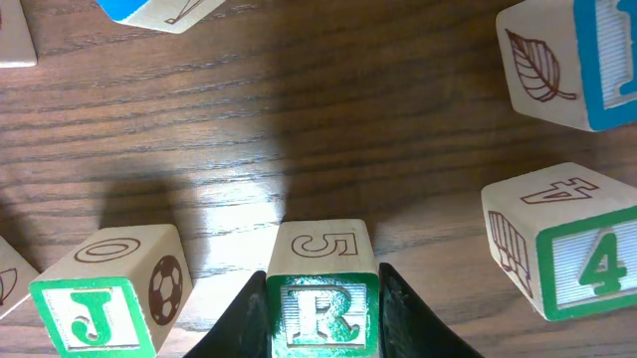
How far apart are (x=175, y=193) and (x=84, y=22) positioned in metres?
0.06

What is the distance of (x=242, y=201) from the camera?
0.11 m

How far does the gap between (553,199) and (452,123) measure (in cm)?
3.4

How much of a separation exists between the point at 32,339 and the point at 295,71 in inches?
6.13

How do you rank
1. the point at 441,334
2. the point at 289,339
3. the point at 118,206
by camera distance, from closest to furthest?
the point at 441,334
the point at 289,339
the point at 118,206

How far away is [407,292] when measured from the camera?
7.4 cm

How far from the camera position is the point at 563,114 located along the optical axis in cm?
7.5

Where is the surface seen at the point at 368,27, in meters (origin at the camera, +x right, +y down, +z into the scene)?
(0.015, -0.043, 0.092)

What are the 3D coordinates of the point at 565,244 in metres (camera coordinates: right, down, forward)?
(0.062, 0.016, 0.079)

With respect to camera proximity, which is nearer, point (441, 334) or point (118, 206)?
point (441, 334)

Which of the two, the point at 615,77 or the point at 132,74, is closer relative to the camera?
the point at 615,77

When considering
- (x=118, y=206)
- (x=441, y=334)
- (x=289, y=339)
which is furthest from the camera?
(x=118, y=206)

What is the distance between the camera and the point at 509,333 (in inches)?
5.02

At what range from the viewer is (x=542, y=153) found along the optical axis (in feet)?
0.34

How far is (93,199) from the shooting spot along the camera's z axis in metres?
0.11

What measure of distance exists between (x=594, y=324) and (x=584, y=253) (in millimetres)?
72

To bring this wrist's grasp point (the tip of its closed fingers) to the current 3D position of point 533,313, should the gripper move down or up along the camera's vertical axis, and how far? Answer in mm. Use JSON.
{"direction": "down", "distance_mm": 18}

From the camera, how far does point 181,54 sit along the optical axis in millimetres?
95

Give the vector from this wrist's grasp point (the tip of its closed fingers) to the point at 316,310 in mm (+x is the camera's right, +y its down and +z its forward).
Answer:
(0, 1, -9)

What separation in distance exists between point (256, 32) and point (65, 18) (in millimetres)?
56

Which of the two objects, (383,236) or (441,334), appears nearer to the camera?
(441,334)

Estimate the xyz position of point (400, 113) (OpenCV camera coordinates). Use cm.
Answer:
(2.6, -2.0, 10.0)

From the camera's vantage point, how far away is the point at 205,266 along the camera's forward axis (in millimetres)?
120

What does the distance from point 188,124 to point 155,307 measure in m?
0.06

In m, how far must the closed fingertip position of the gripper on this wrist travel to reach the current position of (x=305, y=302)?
0.01

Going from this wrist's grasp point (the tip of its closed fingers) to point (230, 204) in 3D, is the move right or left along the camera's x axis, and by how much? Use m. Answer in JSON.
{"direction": "left", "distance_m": 0.029}

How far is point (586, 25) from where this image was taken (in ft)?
0.21
